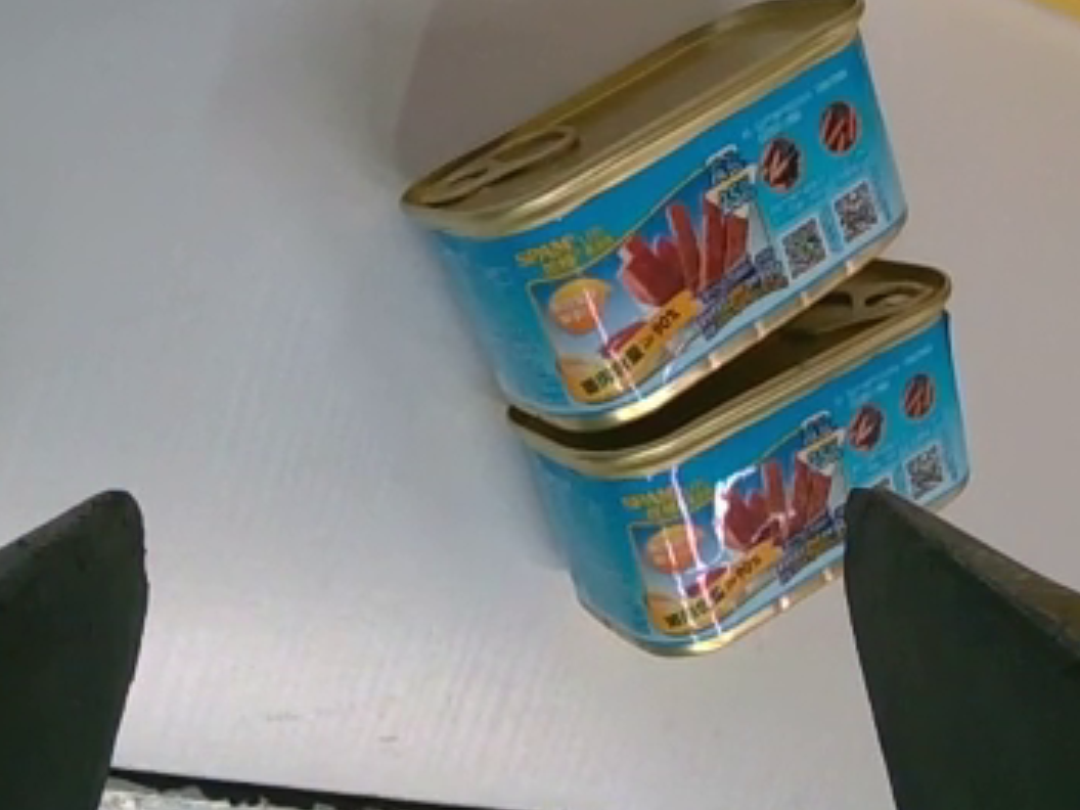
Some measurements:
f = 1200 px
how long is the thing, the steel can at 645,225 93 millimetres
